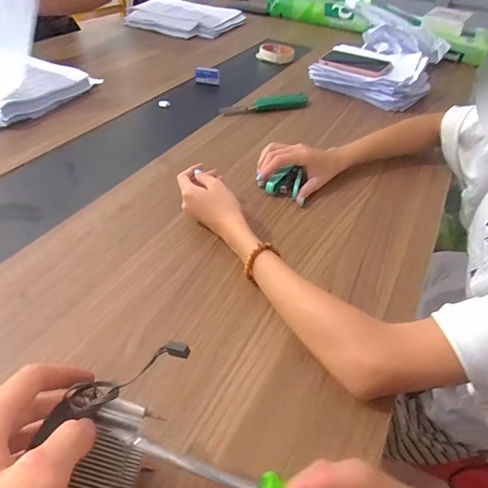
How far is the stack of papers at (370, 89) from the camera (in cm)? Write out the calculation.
Edges: (308, 71), (430, 84)
Actual size: about 29.8 cm
Size in the image = sqrt((430 - 308)^2 + (84 - 71)^2) = 123 px
Focal length: about 400 px
Depth = focal length * actual size / size in the image = 400 * 29.8 / 123 = 96.9 cm
